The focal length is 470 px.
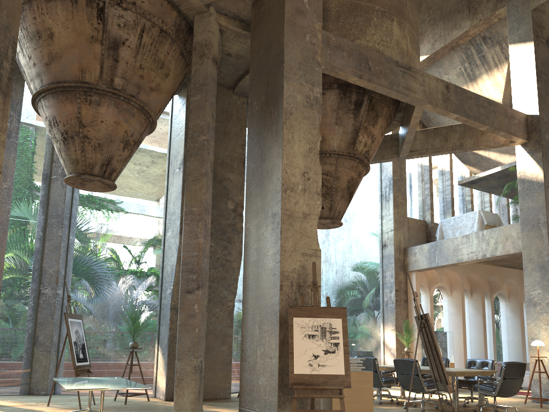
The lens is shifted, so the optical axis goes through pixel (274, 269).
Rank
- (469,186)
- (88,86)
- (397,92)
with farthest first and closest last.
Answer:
(469,186) → (397,92) → (88,86)

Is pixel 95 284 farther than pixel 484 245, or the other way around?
pixel 95 284

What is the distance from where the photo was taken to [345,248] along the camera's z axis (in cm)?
5771

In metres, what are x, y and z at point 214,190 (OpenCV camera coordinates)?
(-1.21, -1.59, 9.51)

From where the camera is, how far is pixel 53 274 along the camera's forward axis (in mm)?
9685

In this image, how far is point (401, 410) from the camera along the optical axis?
26.8 feet

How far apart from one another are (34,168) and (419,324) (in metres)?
46.9

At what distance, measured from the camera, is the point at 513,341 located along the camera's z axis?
1614 cm

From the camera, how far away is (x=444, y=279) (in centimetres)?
1497

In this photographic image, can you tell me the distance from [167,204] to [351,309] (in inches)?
1852

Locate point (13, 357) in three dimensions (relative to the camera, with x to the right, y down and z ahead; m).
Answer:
(-20.23, 6.76, 36.54)

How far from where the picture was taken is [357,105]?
9231 mm

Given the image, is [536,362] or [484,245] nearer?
[536,362]

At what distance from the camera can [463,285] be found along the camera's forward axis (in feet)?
48.6

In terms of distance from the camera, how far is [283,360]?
5.76 metres

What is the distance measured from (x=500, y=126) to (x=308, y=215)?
6305mm

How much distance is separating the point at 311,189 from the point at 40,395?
22.7 ft

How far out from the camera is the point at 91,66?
7076 millimetres

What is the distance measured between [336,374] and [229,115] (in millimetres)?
6584

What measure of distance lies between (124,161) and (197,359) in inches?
142

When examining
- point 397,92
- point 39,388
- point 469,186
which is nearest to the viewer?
point 397,92

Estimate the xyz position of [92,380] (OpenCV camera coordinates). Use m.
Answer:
(-2.51, 1.52, 6.49)
